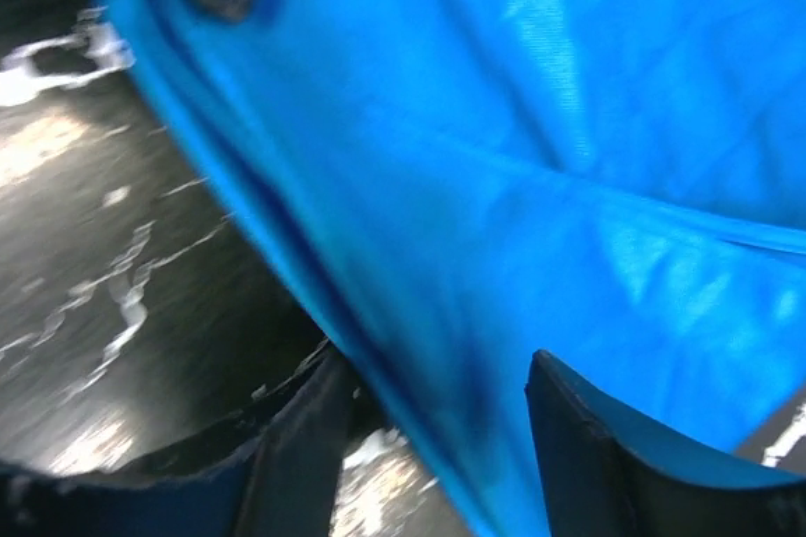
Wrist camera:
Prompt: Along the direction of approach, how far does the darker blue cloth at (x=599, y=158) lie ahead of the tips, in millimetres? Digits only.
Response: 67

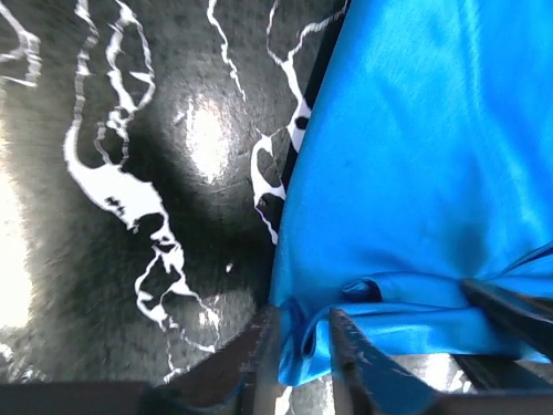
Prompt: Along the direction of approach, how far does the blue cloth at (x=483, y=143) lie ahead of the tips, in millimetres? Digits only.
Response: 68

